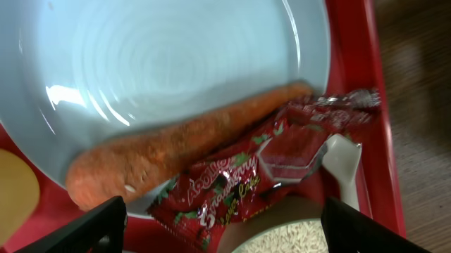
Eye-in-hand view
Please say if the red tray at (356, 69) is on the left or right of the tool.
Right
Please say if the plate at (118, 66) is on the left or right of the tool.
Left
